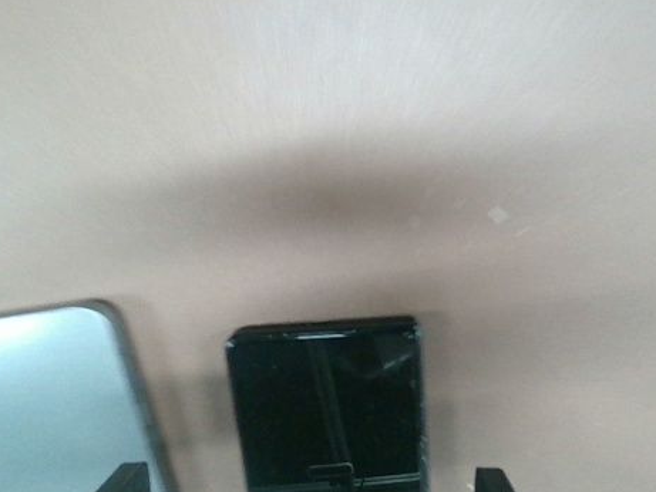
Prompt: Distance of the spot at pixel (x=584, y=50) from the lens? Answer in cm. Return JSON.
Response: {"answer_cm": 17.6}

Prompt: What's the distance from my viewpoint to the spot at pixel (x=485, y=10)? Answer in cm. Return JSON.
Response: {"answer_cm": 17.6}

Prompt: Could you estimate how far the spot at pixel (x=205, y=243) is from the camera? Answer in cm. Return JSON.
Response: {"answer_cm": 20.1}

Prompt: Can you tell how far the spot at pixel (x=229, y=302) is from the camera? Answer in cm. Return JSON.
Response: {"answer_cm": 20.5}

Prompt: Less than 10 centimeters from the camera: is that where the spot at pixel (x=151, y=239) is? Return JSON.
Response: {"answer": false}

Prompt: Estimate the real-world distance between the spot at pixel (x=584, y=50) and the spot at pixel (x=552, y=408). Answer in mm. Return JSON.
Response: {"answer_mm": 128}

